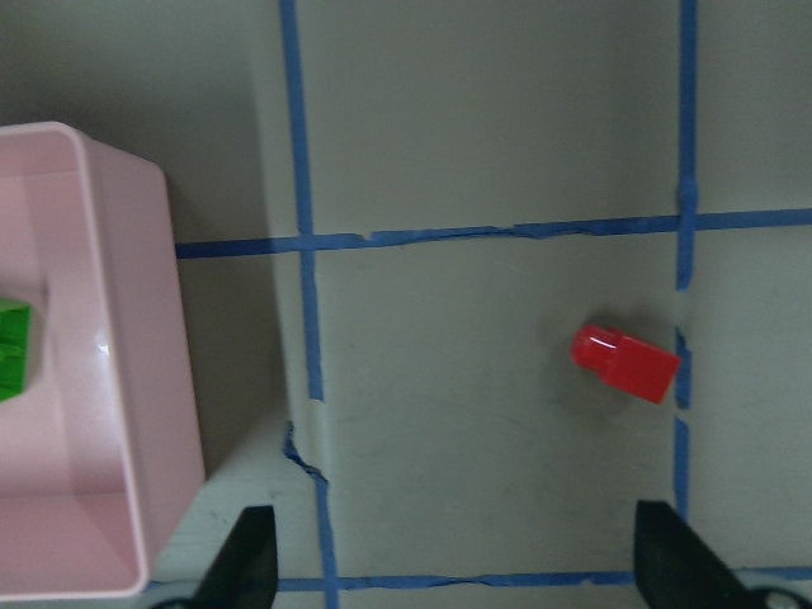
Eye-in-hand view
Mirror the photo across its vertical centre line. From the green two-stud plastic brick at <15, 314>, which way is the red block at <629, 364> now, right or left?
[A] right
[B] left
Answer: [B] left
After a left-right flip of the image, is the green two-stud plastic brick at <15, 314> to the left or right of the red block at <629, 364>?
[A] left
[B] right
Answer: [B] right
